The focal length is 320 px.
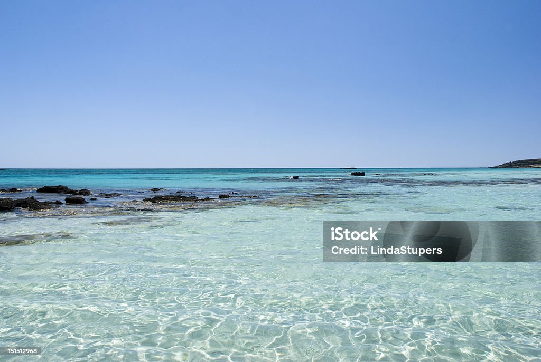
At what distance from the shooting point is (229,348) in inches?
176

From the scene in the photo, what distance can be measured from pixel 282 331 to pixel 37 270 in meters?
6.28

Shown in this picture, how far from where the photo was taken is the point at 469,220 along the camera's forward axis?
14062mm

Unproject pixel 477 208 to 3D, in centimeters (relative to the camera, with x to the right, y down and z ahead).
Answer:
(1192, 156, 1817)

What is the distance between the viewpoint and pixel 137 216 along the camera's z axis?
1619 cm

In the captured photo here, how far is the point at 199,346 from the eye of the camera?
14.8 ft

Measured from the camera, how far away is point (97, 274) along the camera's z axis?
23.9 feet

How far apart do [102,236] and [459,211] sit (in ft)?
56.4

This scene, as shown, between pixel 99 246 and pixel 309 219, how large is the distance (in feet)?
28.8

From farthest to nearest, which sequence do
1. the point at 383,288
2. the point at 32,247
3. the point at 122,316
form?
the point at 32,247 > the point at 383,288 > the point at 122,316

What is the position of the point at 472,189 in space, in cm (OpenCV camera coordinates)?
(2127, 86, 3328)

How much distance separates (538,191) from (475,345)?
108ft

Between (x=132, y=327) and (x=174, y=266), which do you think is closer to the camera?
(x=132, y=327)

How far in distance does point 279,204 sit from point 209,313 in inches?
619

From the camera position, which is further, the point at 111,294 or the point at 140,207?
the point at 140,207

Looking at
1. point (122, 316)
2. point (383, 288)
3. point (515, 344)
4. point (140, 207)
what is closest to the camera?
point (515, 344)

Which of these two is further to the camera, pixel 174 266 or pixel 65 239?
pixel 65 239

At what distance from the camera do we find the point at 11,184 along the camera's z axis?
50.1 metres

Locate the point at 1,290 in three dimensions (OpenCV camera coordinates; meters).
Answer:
(-5.35, 2.18, 6.30)

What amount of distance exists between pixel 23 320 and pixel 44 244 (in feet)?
19.3

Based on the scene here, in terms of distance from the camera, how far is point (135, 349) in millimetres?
4430

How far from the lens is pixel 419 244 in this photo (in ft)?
33.3

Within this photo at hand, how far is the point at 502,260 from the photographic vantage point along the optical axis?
8.23 m
